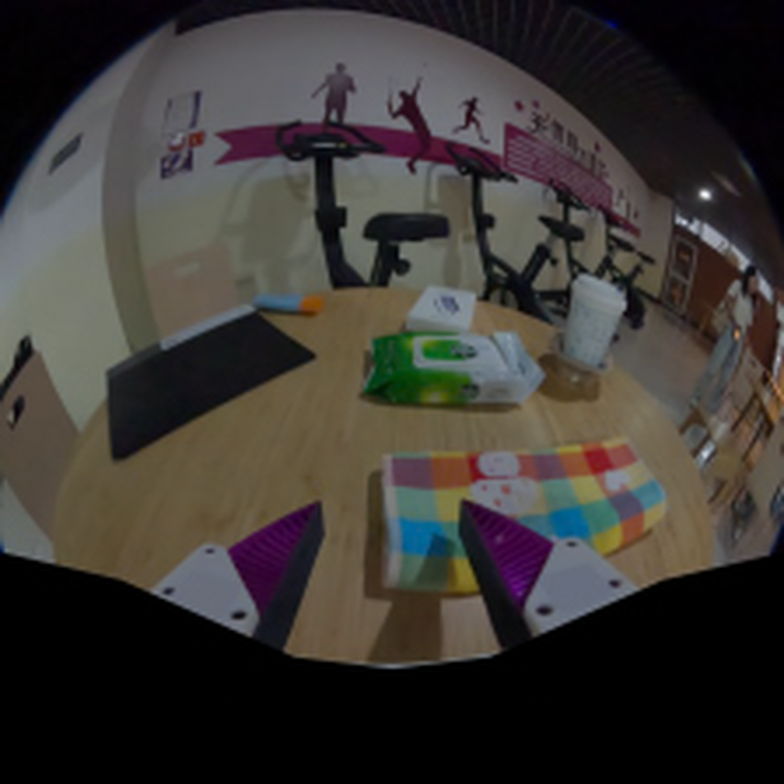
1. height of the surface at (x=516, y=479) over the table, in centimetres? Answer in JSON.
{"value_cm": 1.7}
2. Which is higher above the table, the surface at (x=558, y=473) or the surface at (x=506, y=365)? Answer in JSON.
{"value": "surface at (x=506, y=365)"}
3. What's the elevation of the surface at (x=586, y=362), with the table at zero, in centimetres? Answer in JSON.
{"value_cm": 4.0}
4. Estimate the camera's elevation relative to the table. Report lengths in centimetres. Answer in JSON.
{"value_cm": 22.7}
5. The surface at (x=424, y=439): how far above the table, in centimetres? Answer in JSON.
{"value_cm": 0.0}
